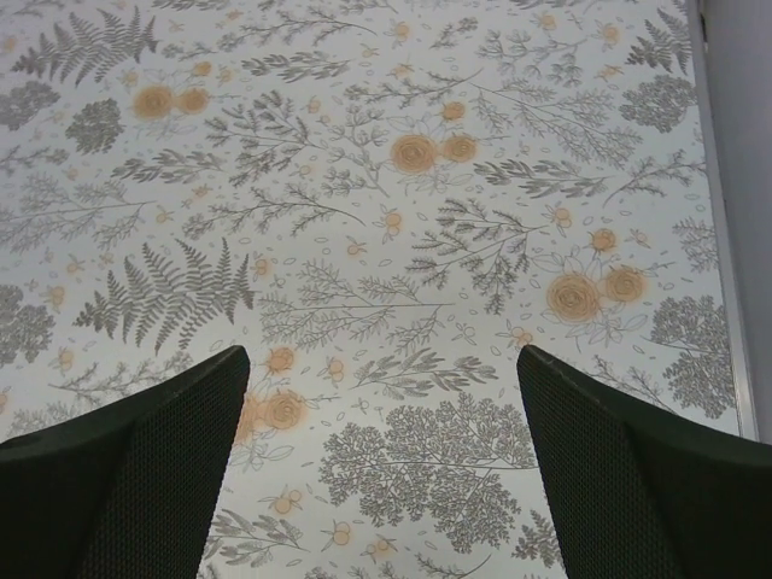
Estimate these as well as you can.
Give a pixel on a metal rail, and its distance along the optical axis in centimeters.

[723, 241], 37 cm

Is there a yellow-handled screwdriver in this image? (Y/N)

N

